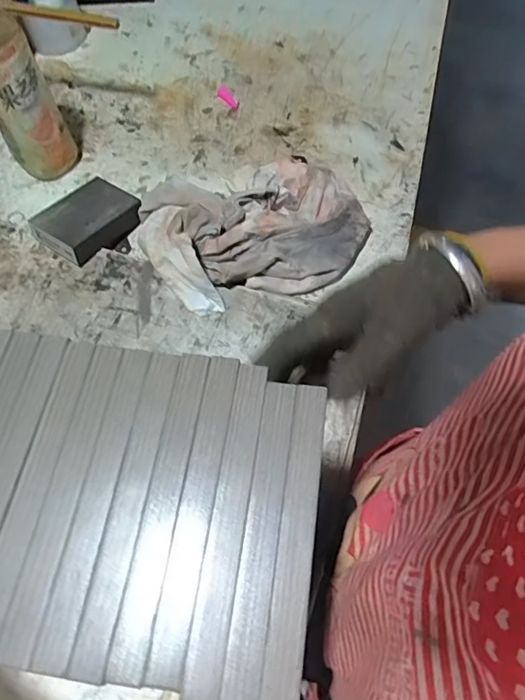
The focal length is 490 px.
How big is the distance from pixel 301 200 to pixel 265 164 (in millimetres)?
79

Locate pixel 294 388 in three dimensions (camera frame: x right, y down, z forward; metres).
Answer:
(0.016, 0.019, 0.245)

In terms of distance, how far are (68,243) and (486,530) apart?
0.467 metres

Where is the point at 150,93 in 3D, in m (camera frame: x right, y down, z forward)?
(-0.155, -0.353, 0.678)

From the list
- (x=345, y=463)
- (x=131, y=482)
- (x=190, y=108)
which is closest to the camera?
(x=131, y=482)

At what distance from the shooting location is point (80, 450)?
0.233 metres

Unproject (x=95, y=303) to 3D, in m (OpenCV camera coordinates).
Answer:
(-0.170, -0.047, 0.501)

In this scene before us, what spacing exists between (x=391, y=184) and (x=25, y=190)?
1.449 ft

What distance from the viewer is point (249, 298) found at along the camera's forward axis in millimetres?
500

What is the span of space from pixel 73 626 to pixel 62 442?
7.9cm

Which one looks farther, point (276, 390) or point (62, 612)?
point (276, 390)

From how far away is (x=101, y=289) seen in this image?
20.08 inches

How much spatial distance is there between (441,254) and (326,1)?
75.3cm

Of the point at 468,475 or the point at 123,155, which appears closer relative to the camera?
the point at 468,475

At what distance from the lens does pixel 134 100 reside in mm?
670

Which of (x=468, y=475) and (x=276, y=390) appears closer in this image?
(x=468, y=475)

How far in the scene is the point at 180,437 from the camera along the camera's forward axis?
237 millimetres

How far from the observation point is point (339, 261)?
513mm

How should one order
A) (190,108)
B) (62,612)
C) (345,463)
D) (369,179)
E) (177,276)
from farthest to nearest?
(190,108) > (369,179) > (177,276) > (345,463) > (62,612)

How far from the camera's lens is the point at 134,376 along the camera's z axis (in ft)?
0.818

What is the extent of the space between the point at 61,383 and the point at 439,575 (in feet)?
0.620

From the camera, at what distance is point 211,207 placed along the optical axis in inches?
21.18

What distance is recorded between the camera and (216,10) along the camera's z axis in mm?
760
